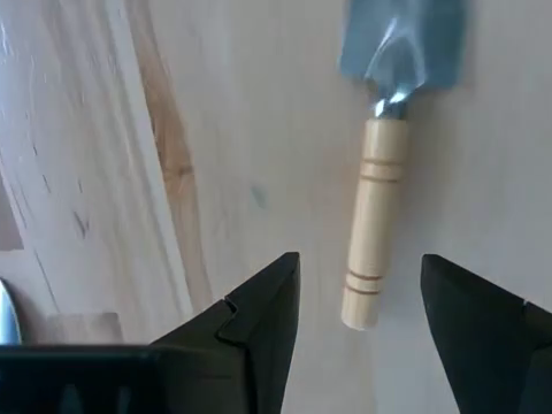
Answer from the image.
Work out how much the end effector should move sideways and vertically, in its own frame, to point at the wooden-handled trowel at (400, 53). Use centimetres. 2.0 centimetres right; 6.3 centimetres up
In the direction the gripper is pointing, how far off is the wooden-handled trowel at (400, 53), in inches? 2.5 inches
